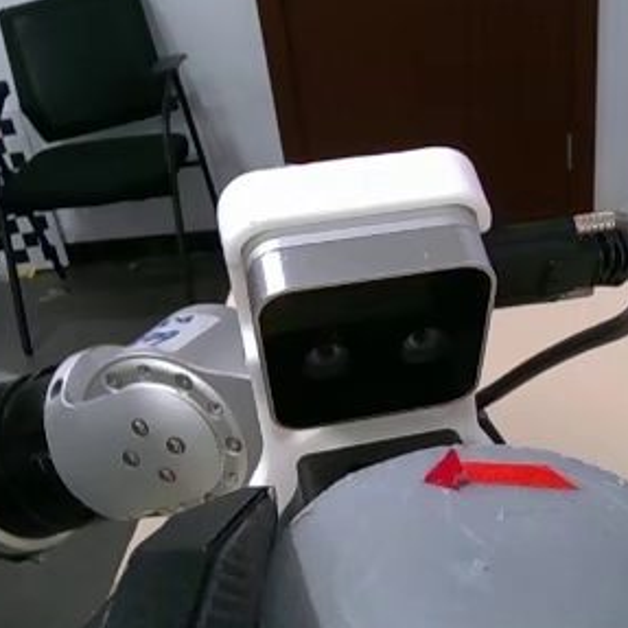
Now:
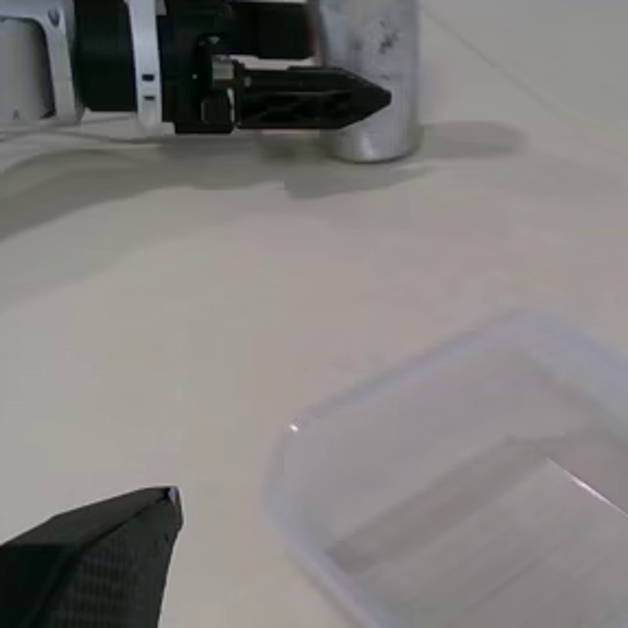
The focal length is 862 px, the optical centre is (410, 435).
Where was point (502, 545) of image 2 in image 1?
out of view
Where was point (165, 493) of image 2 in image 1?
on the gripper
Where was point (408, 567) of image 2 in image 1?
out of view
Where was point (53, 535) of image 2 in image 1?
on the gripper
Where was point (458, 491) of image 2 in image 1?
out of view
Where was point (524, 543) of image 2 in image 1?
out of view
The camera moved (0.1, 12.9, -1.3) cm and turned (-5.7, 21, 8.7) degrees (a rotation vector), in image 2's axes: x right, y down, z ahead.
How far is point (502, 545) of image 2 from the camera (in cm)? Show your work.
Match in image 1: out of view, so can't triangulate
Depth ≈ 26.0 cm
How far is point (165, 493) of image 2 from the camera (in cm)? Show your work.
Match in image 1: it moves with the camera, so can't triangulate
Depth ≈ 10.1 cm
